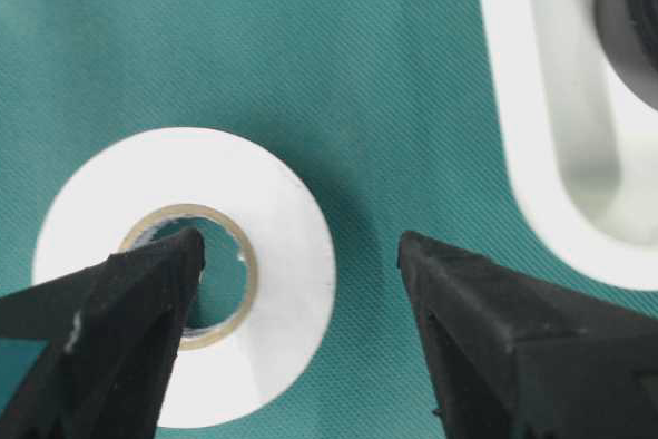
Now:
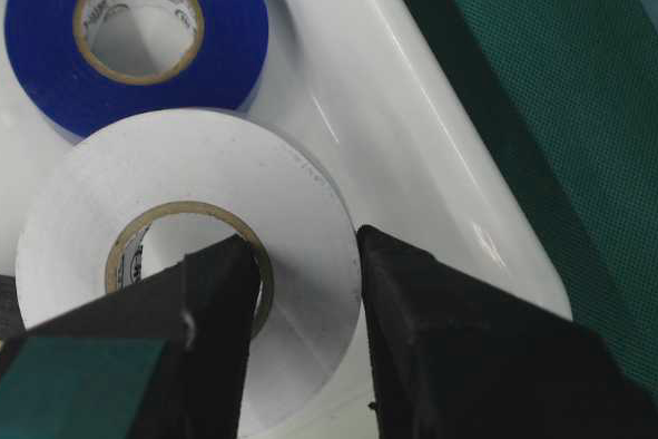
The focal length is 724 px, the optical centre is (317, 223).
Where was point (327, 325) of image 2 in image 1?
moved
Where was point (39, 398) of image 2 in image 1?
on the gripper
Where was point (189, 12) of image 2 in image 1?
out of view
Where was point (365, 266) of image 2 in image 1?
on the gripper
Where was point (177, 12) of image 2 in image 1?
out of view
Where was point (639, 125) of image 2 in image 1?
out of view
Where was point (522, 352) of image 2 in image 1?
on the gripper
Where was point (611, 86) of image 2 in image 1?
out of view
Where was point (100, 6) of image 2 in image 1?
out of view
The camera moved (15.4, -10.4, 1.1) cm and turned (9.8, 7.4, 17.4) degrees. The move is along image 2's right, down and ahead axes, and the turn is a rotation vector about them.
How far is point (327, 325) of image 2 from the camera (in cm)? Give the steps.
Same point in image 1: it moved, so can't triangulate
Depth ≈ 13.9 cm
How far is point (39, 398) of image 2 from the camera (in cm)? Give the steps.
Same point in image 1: it moves with the camera, so can't triangulate
Depth ≈ 7.8 cm
